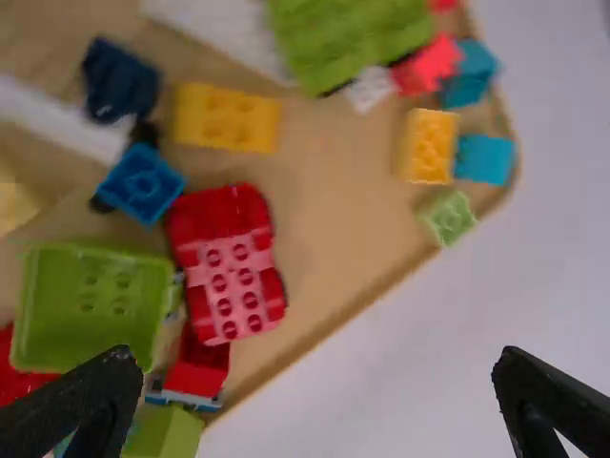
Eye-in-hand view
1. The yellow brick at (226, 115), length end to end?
6.0 cm
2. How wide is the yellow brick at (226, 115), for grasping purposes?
3.4 cm
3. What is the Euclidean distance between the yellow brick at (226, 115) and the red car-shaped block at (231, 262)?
8.4 cm
